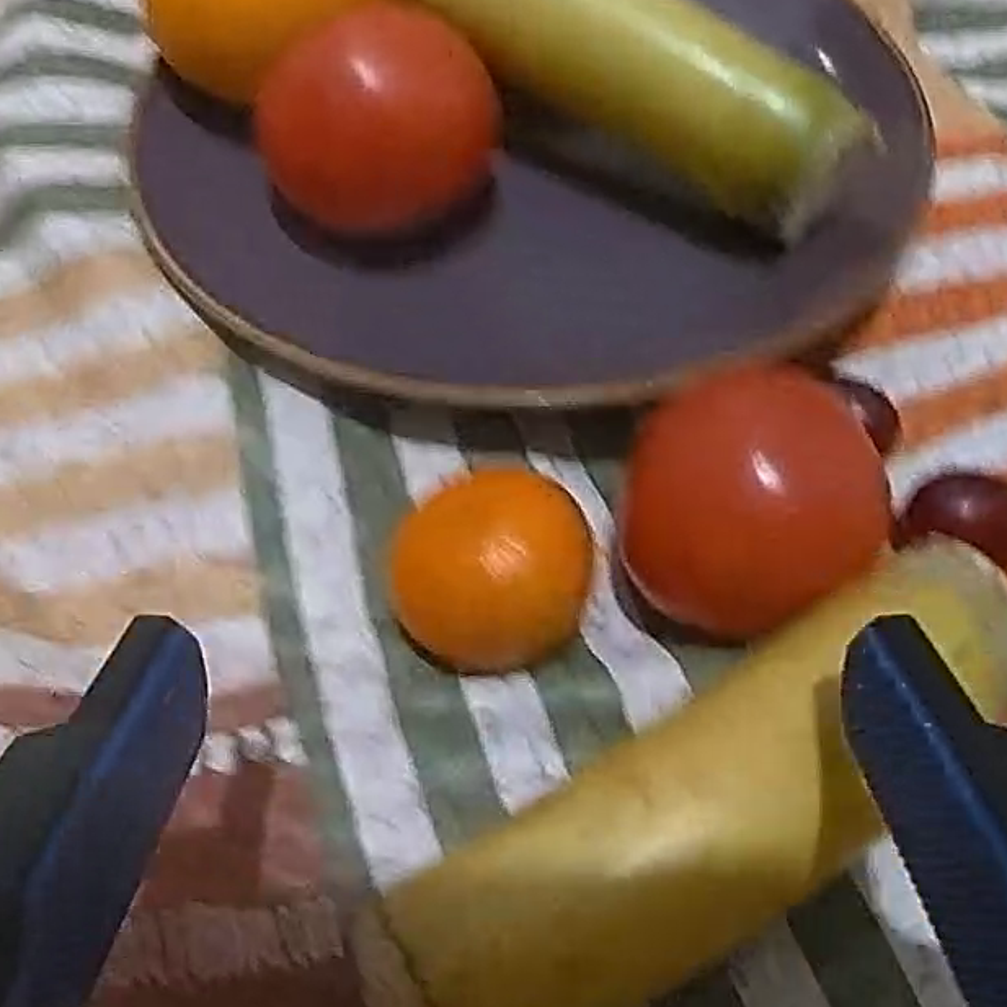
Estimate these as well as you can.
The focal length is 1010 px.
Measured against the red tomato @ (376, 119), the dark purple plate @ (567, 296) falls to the right in the image.
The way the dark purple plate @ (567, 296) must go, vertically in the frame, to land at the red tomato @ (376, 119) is up.
